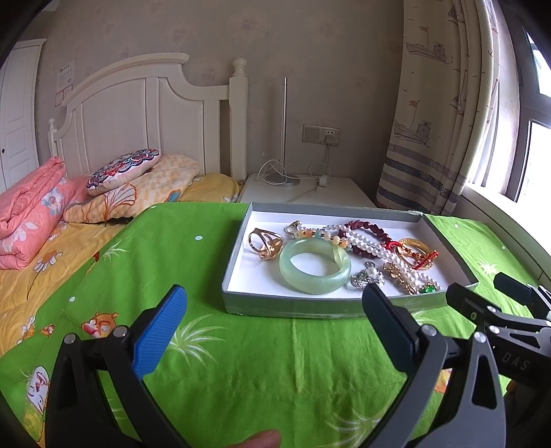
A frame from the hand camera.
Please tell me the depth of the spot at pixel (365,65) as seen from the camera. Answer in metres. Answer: About 0.710 metres.
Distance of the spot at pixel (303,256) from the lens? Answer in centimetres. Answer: About 24.9 centimetres.
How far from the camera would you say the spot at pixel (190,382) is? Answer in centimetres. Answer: About 11.8 centimetres.
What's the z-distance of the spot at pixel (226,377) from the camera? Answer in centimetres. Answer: About 12.6 centimetres.
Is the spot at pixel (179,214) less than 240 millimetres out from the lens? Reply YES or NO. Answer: NO.
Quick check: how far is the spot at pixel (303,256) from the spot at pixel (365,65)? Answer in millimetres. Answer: About 995 millimetres.
